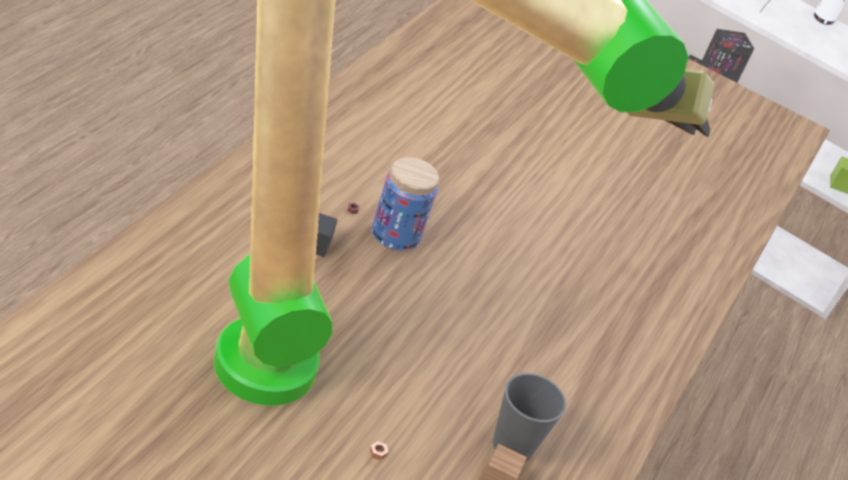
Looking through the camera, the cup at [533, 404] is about 5.3 feet away.
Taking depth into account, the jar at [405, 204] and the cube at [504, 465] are 1.4 feet apart.
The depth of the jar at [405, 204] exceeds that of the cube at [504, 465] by 0.8 feet.
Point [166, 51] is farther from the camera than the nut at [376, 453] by 6.1 feet.
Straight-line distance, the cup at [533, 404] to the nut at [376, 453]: 0.7 feet.
